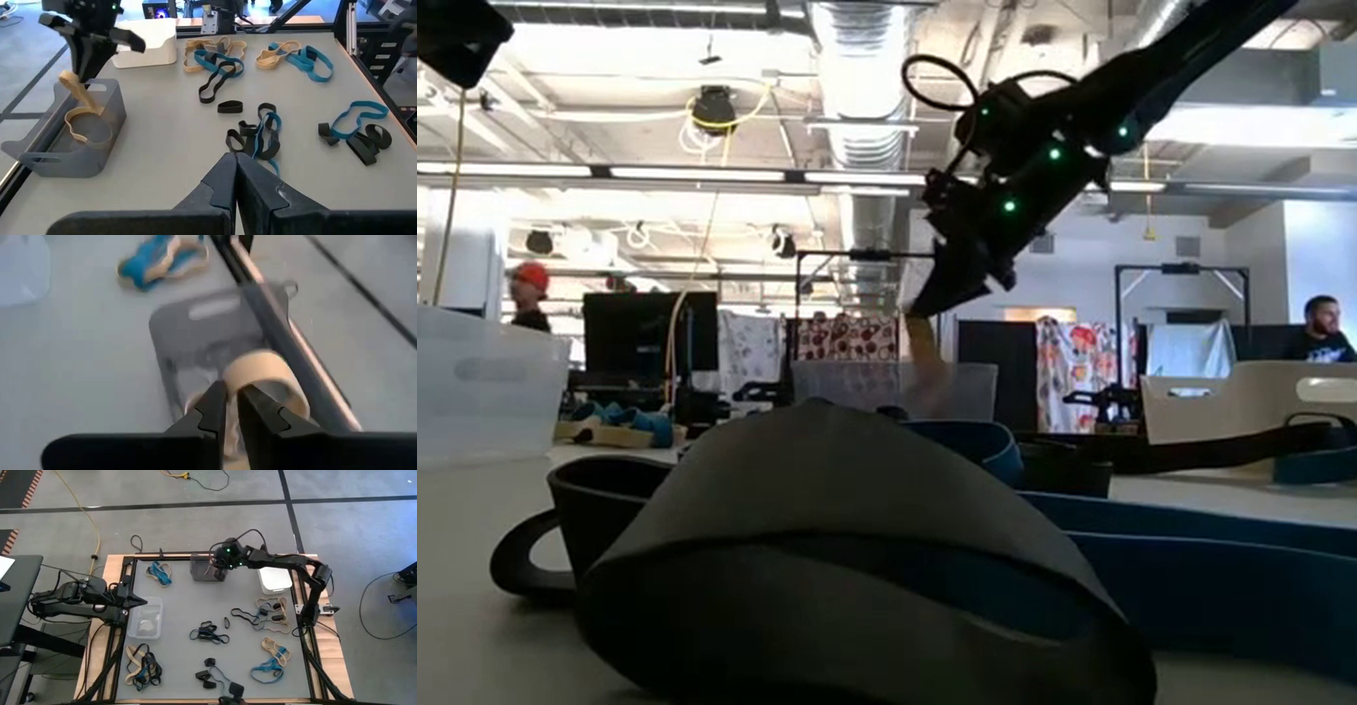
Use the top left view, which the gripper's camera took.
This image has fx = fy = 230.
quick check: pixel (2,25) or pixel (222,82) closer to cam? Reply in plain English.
Pixel (222,82), by the look of it.
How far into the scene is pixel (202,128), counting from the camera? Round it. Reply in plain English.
The camera is 0.48 meters from pixel (202,128).
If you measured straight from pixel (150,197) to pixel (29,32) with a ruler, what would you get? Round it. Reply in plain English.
Straight line: 3.61 meters.
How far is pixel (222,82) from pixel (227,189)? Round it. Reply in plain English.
My estimate is 0.51 meters.
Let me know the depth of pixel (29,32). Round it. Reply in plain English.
Approximately 3.00 meters.
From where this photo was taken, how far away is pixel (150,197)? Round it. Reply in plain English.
0.37 meters, roughly.
